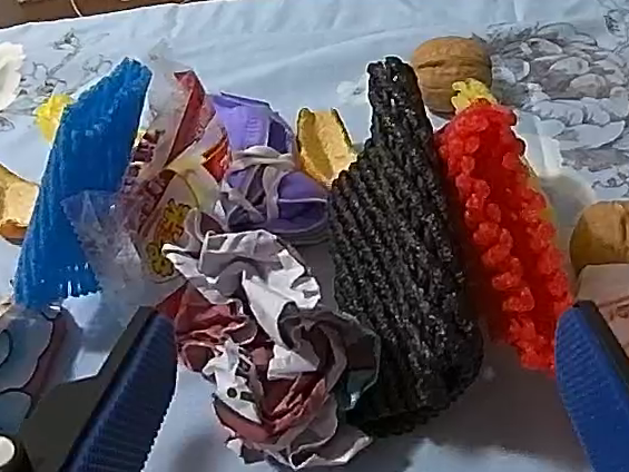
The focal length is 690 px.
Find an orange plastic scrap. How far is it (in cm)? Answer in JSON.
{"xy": [509, 247], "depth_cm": 15.8}
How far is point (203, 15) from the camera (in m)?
0.407
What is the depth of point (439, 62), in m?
0.309
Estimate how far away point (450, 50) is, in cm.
31.1
